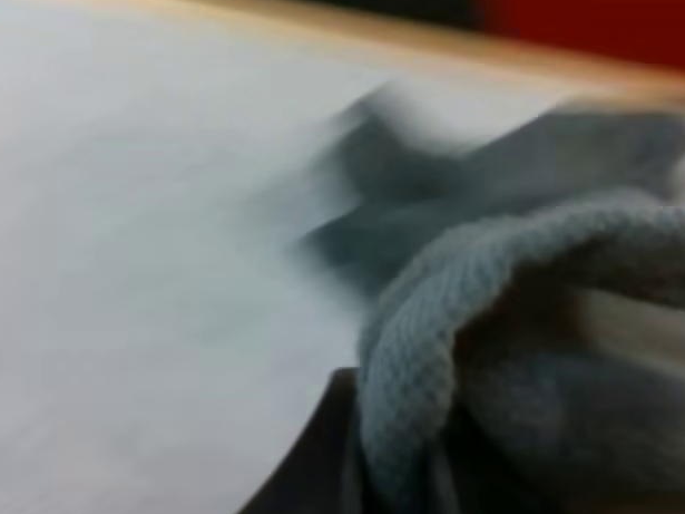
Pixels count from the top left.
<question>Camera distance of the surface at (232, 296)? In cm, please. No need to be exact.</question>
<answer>about 41 cm</answer>
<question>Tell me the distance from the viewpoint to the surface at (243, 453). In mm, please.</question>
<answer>about 357 mm</answer>
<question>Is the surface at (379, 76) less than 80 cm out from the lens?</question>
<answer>yes</answer>
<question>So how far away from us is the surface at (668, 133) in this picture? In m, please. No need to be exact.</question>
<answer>about 0.46 m</answer>
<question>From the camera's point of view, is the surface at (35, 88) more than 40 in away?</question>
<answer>no</answer>
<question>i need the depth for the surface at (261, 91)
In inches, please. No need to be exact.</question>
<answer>about 20 in</answer>
